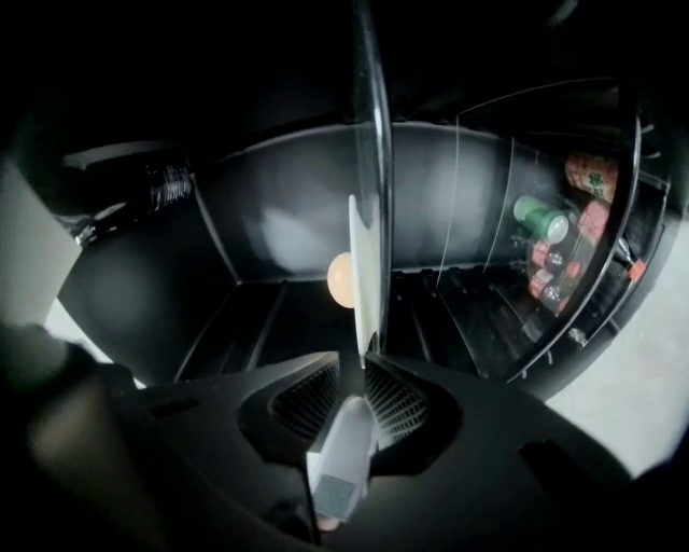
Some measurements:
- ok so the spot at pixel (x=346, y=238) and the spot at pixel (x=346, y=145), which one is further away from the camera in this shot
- The spot at pixel (x=346, y=238)
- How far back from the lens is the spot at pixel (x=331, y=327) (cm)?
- 25.9 centimeters
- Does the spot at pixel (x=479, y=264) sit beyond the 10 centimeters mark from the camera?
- Yes
